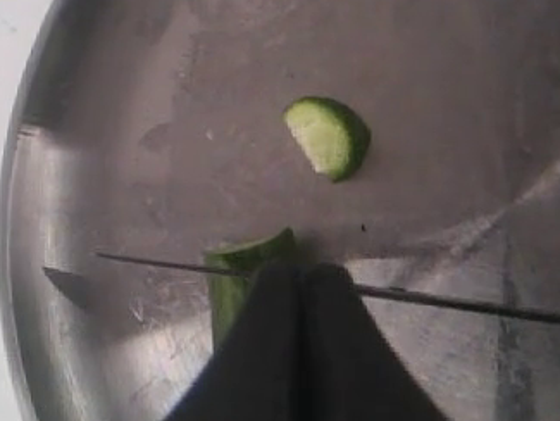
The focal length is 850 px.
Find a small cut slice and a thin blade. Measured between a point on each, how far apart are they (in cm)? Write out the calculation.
Small cut slice: pixel (328, 138), depth ≈ 21.8 cm
Thin blade: pixel (467, 306), depth ≈ 21.0 cm
Offset across the image ≈ 5.3 cm
Depth offset = 21.8 - 21.0 = 0.8 cm
Distance = sqrt(offset across the image^2 + depth offset^2) = sqrt(5.3^2 + 0.8^2) = 5.4 cm
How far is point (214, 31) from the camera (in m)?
0.235
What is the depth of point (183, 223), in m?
0.227
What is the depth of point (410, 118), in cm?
22.0
